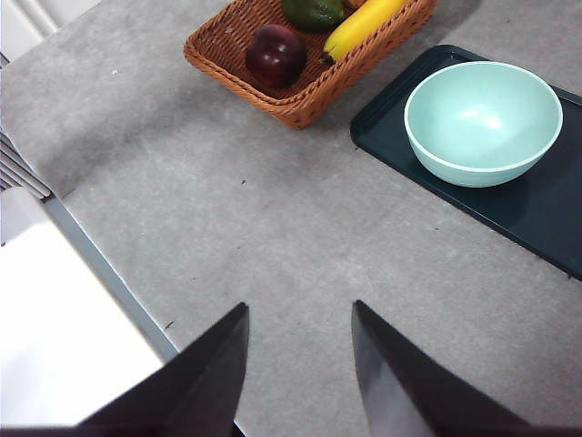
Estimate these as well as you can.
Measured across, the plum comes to 63 mm.
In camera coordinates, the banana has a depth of 429 mm.
